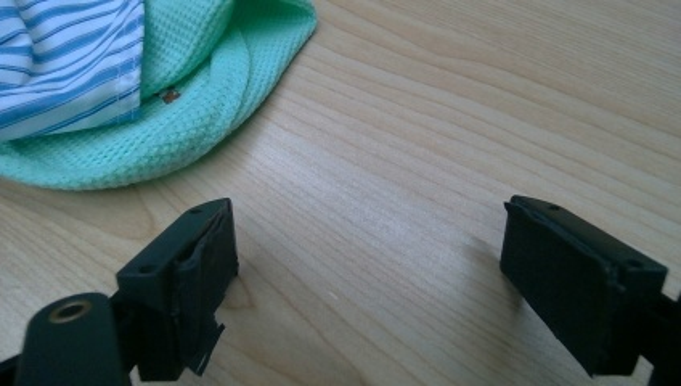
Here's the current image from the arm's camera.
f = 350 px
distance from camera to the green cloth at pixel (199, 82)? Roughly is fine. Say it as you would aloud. One hundred thirty-one millimetres.
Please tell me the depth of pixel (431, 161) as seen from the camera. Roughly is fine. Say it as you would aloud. One hundred twenty-one millimetres.
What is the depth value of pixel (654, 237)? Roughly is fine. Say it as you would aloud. One hundred seven millimetres.
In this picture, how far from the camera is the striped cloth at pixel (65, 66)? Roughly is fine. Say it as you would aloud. One hundred twenty-three millimetres.
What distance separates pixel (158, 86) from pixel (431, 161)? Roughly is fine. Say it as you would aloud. One hundred four millimetres.
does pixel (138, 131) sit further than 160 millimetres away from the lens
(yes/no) No.
